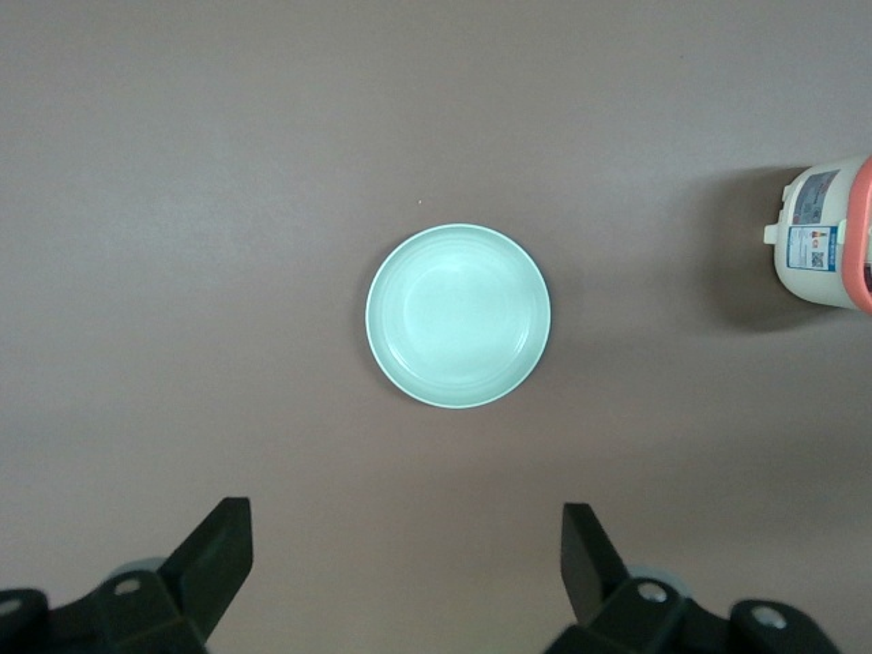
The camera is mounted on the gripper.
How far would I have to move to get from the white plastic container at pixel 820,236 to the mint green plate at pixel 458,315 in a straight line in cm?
33.3

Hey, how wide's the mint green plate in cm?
18.4

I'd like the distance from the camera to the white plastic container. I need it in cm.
45.9

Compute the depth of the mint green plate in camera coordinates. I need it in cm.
54.8

